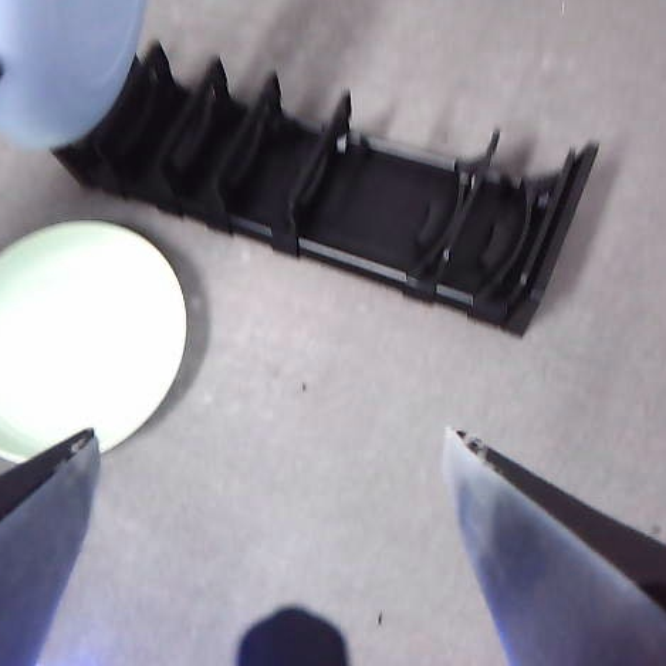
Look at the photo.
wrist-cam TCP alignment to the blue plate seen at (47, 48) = 13cm left and 8cm up.
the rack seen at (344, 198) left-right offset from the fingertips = 5cm right.
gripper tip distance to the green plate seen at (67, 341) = 43cm.
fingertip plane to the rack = 41cm.
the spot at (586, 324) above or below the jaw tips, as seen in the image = Above.
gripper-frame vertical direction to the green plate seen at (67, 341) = Down.
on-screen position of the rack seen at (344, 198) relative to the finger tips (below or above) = Above.
